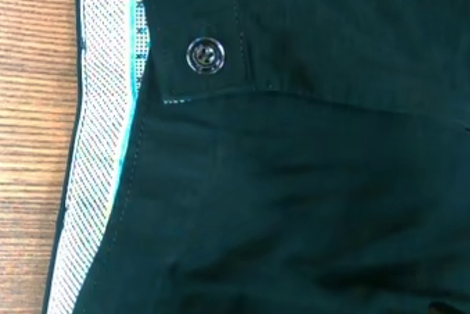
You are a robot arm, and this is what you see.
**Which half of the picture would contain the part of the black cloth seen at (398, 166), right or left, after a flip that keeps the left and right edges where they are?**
right

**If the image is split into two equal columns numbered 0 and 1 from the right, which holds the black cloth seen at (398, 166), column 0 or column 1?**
column 0

